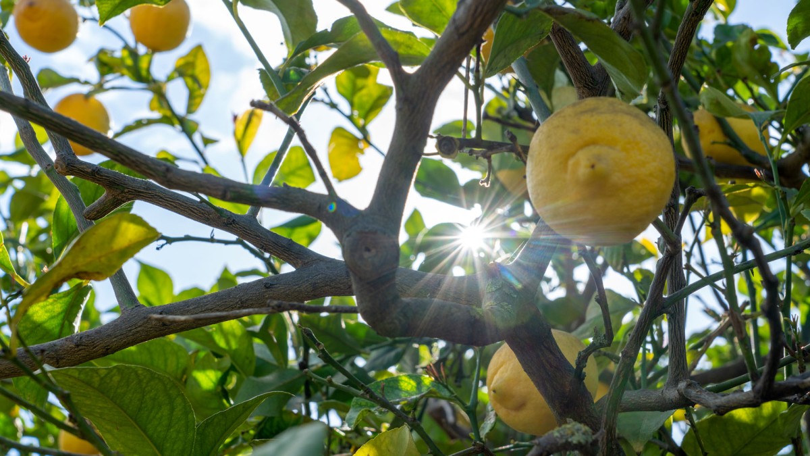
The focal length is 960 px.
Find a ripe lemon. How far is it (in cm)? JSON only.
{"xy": [599, 170], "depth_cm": 48.4}
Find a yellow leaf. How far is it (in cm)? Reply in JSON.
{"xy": [90, 258], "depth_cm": 49.7}
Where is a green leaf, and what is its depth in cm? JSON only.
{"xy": [353, 59], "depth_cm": 55.3}
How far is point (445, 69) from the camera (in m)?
0.465
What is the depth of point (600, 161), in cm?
48.6
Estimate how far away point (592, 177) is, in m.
0.485
